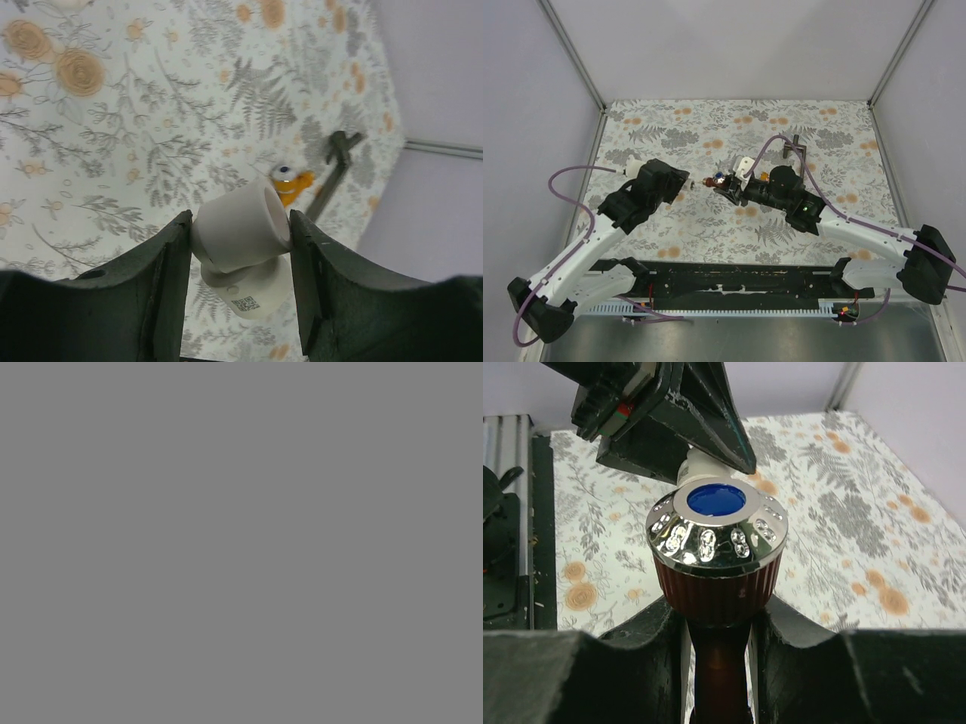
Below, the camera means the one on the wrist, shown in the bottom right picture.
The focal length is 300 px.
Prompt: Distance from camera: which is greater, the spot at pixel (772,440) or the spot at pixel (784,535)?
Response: The spot at pixel (772,440)

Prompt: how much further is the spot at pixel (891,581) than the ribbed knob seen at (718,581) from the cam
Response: 39.4 centimeters

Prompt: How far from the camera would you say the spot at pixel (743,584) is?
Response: 7.6 centimeters

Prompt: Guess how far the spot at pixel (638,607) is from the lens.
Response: 38.8 centimeters

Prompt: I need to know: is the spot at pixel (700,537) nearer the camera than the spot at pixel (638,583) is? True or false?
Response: True

